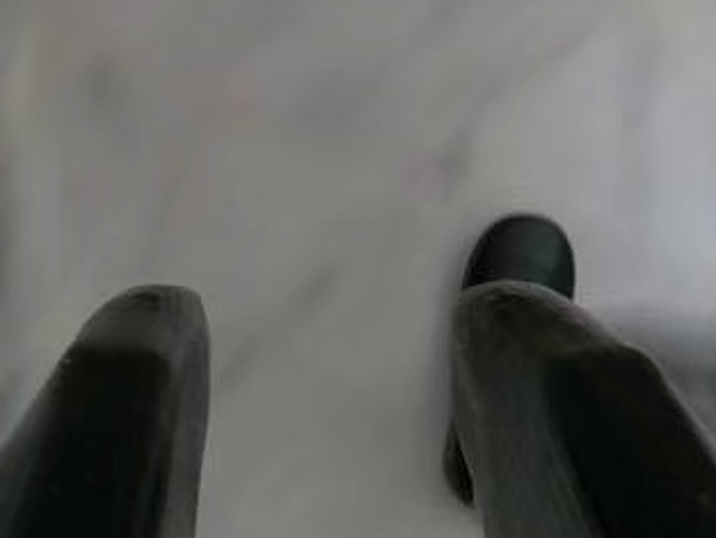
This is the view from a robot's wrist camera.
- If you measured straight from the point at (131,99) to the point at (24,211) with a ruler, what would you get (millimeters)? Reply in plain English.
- The 3D distance between the point at (131,99) and the point at (24,211) comes to 109 millimetres.
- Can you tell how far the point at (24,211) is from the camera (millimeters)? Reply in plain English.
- The camera sees the point at (24,211) at a depth of 637 millimetres.
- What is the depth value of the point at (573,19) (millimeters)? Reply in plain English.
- The z-distance from the camera to the point at (573,19) is 649 millimetres.
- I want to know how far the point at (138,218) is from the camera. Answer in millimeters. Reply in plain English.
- The distance from the camera to the point at (138,218) is 638 millimetres.
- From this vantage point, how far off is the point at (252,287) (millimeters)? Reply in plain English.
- The distance between the lens and the point at (252,287) is 642 millimetres.
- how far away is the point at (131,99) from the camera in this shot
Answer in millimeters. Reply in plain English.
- The point at (131,99) sits 639 millimetres from the camera.
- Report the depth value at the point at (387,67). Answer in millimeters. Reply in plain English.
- In this image, the depth of the point at (387,67) is roughly 646 millimetres.
